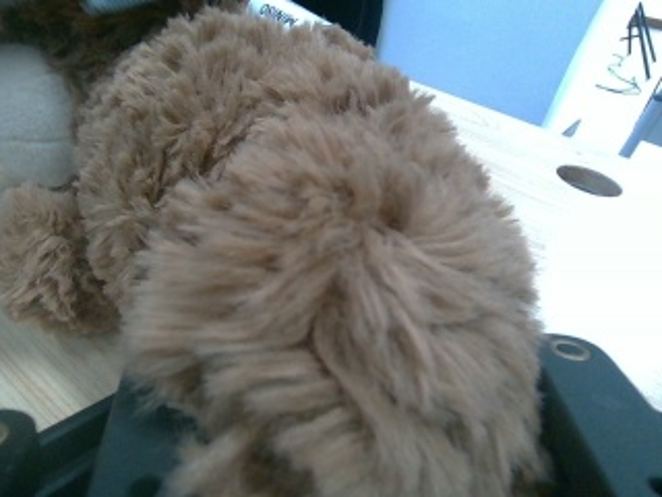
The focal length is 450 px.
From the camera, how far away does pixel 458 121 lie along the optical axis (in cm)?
43.7

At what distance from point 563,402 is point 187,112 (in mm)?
86

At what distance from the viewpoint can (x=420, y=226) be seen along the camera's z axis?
0.238 ft

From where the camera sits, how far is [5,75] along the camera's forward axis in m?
0.14

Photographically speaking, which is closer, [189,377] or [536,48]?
[189,377]

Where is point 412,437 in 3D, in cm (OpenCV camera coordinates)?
(1.0, 2.4, 5.9)

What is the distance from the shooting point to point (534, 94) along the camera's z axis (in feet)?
5.42

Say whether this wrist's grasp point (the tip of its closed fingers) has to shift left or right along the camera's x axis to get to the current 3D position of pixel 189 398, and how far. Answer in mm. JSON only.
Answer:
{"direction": "left", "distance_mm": 21}

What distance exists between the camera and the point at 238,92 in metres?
0.09

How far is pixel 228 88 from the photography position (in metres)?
0.09

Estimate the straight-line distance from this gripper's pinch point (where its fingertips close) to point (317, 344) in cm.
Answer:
5.2

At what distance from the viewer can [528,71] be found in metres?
1.63

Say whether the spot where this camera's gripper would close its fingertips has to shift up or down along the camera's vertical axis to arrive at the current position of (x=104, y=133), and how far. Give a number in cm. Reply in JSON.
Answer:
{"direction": "up", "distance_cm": 3.4}

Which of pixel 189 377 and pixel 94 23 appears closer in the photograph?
pixel 189 377

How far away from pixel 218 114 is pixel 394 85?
0.04 meters

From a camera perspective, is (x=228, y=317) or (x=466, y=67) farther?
(x=466, y=67)

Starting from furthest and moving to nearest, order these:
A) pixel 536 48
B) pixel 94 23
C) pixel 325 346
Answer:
pixel 536 48
pixel 94 23
pixel 325 346

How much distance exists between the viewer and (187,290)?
0.07 meters

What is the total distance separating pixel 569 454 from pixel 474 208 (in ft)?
0.13

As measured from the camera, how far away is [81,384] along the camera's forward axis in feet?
0.53

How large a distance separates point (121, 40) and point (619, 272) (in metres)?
0.29

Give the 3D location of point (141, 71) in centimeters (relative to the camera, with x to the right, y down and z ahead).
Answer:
(-4.4, -4.1, 10.0)

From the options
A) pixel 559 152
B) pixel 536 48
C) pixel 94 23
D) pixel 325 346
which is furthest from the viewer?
pixel 536 48

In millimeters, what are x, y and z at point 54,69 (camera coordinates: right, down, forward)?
(-93, -60, 145)

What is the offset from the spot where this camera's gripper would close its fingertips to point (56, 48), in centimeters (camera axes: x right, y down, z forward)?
(-9.4, -7.4, 3.2)

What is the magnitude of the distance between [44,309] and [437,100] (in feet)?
1.42

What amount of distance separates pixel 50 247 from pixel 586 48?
1.91m
